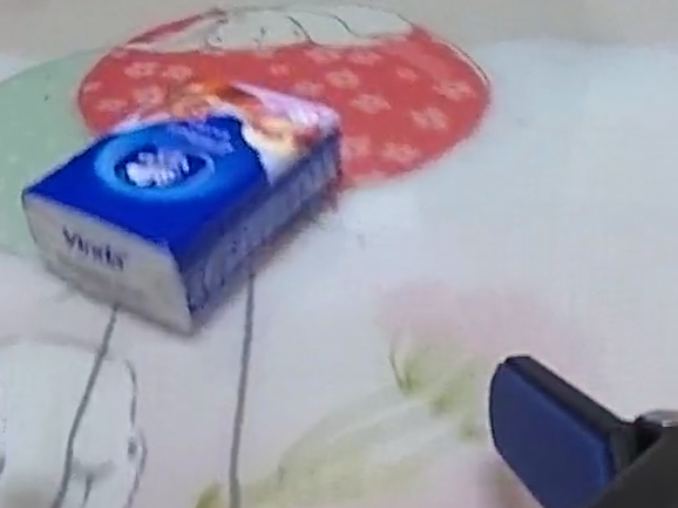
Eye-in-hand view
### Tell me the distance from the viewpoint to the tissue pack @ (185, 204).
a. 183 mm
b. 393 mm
a.

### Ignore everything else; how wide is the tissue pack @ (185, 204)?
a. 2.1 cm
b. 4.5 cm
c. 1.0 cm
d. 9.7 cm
b.

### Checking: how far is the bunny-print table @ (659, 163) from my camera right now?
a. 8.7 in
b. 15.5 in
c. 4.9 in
a.

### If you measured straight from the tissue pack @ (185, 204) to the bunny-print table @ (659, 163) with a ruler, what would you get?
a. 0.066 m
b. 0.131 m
b.

